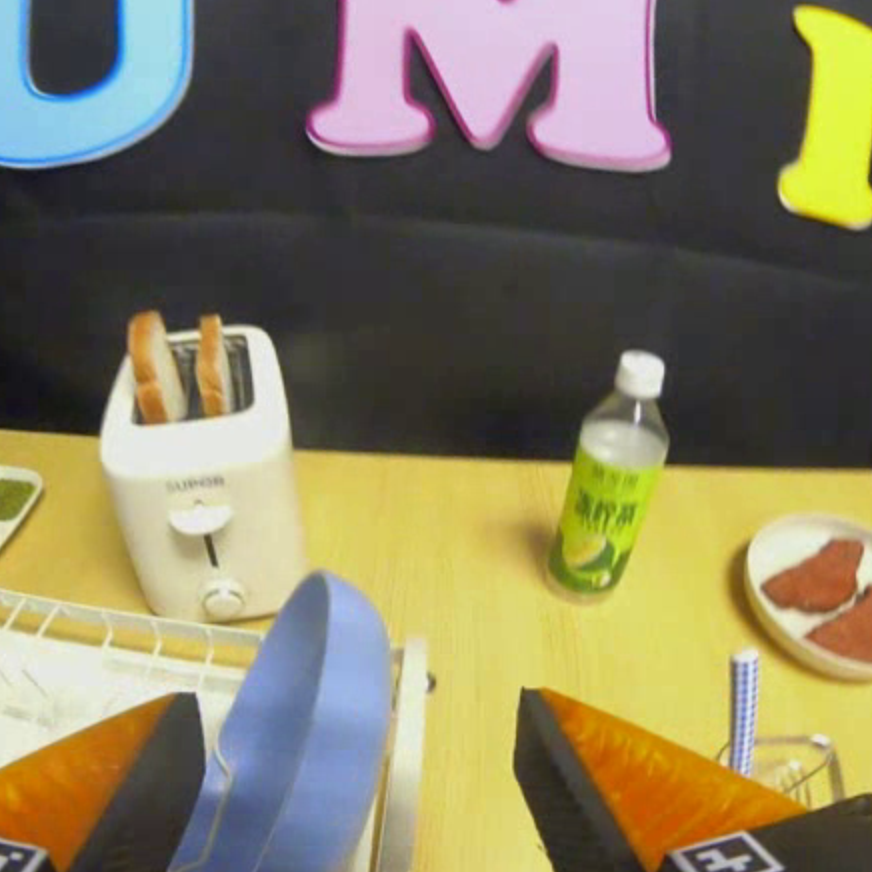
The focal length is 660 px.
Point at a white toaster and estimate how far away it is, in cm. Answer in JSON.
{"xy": [203, 471], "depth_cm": 37.0}
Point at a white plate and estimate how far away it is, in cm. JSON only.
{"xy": [789, 541], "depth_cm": 48.7}
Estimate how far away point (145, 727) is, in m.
0.12
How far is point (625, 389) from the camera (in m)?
0.38
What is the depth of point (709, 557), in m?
0.50
